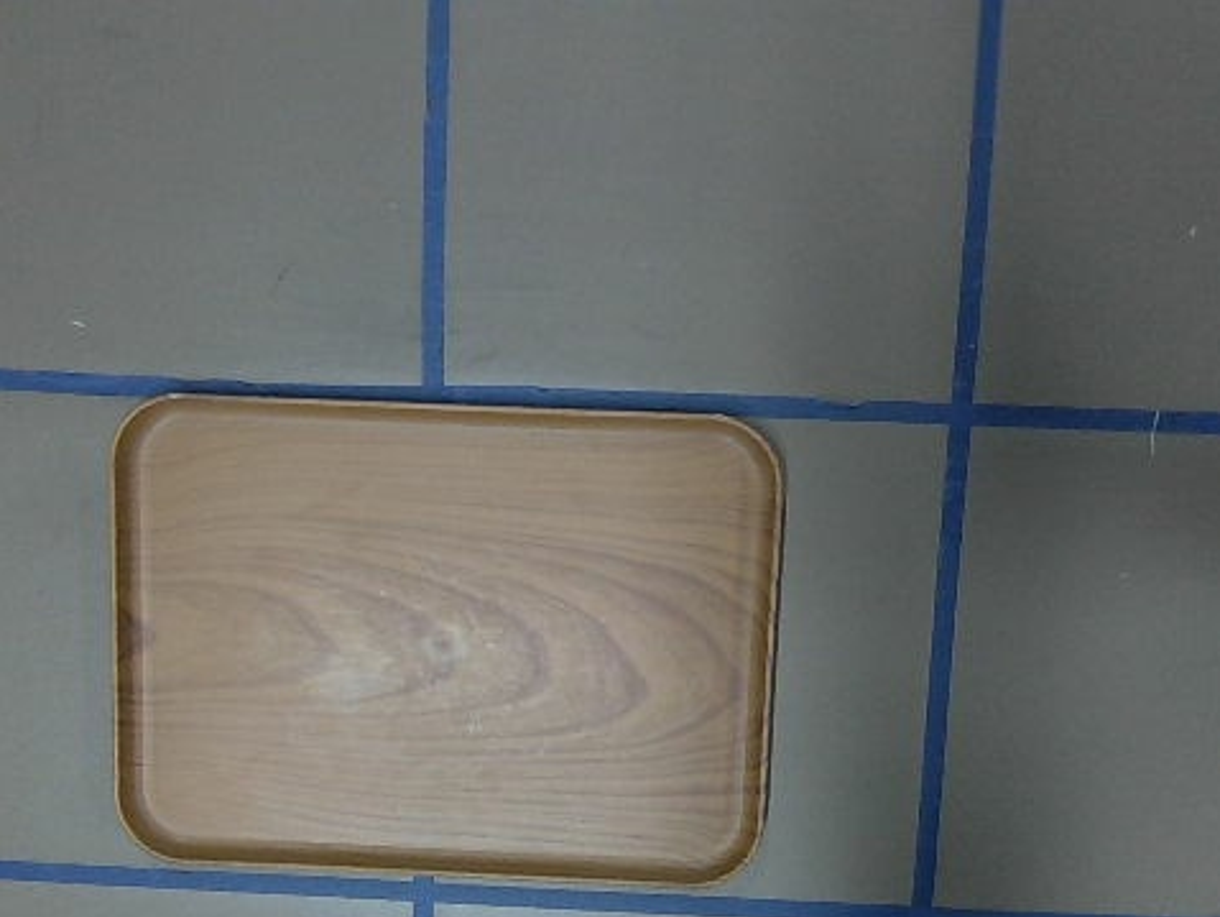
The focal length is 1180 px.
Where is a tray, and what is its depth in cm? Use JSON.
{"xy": [432, 637], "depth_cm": 55.8}
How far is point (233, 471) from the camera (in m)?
0.55
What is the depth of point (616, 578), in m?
0.55
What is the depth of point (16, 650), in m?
0.57
